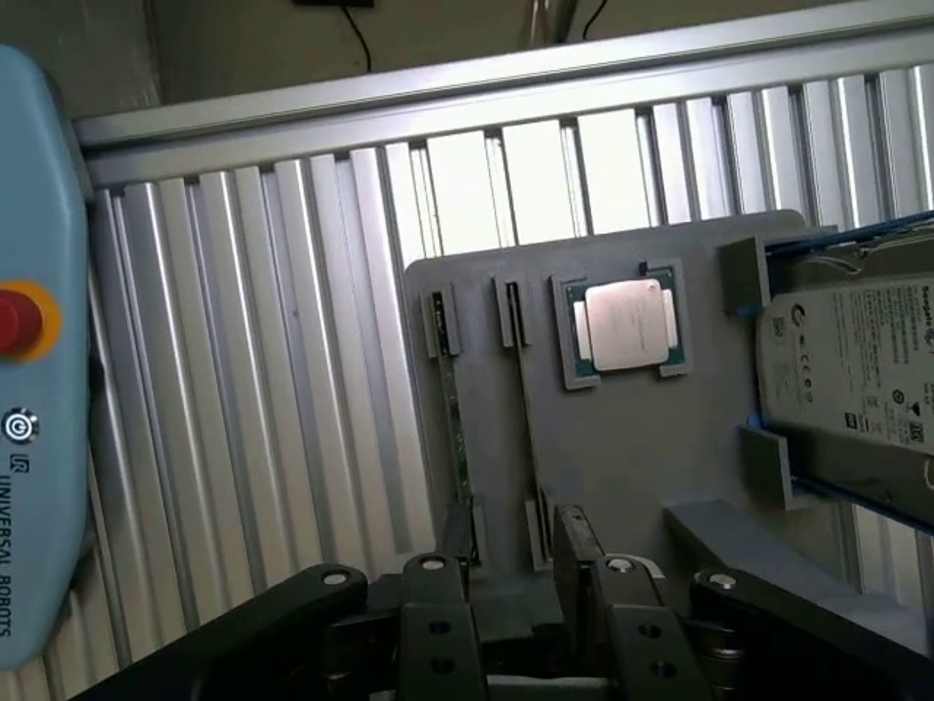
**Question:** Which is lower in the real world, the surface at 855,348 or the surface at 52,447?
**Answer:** surface at 52,447

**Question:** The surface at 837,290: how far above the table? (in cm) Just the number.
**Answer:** 8.2

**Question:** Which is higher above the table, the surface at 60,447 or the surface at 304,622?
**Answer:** surface at 304,622

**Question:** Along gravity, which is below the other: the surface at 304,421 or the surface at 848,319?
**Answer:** surface at 304,421

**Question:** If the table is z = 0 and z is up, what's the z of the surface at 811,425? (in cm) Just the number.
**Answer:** 5.5

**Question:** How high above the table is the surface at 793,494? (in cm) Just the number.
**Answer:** 4.4

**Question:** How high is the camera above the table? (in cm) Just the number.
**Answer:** 30.6

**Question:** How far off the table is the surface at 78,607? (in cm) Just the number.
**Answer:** 0.0

